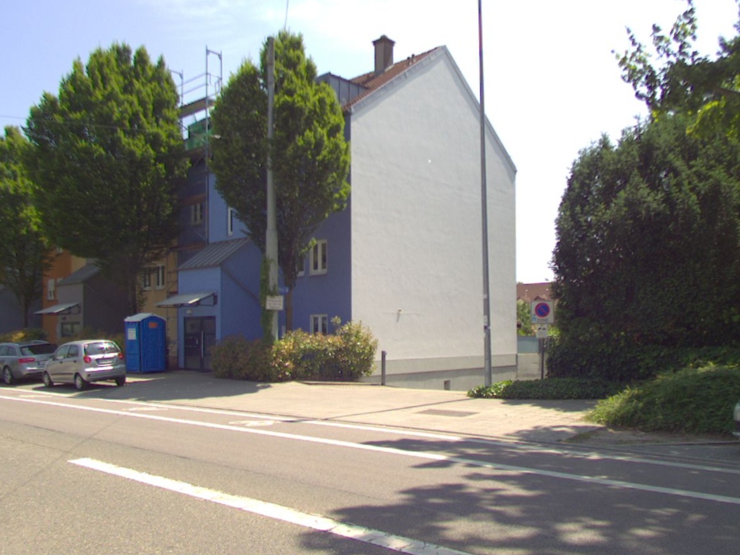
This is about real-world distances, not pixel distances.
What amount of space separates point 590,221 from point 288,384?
999 centimetres

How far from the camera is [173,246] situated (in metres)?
31.6

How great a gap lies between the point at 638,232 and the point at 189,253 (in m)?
20.9

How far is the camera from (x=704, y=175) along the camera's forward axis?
14798 mm

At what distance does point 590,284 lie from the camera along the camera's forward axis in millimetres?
15768

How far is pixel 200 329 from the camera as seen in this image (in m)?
25.3

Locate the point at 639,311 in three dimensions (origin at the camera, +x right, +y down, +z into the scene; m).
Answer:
(6.07, 0.76, 15.02)

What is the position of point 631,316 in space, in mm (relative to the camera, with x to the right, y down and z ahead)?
(6049, 891, 15419)

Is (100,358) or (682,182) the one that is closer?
(682,182)

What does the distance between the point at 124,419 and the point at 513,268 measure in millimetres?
23241

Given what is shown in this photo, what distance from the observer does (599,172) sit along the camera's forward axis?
16445mm

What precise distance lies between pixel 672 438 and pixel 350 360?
44.8ft

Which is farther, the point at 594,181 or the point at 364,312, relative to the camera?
the point at 364,312

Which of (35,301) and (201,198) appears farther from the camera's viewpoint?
(35,301)

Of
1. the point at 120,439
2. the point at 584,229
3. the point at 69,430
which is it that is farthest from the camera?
the point at 584,229

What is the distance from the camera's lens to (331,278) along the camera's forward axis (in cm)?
2443

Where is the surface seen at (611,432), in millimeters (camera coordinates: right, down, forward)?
(3828, 2402, 10485)

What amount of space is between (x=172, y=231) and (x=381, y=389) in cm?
1288

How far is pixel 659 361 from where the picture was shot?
14939 mm

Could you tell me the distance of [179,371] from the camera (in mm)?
26312

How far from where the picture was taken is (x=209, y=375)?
24.7 metres

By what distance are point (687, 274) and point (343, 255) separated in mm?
12434

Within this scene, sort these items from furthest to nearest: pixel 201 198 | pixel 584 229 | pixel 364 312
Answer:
pixel 201 198 → pixel 364 312 → pixel 584 229
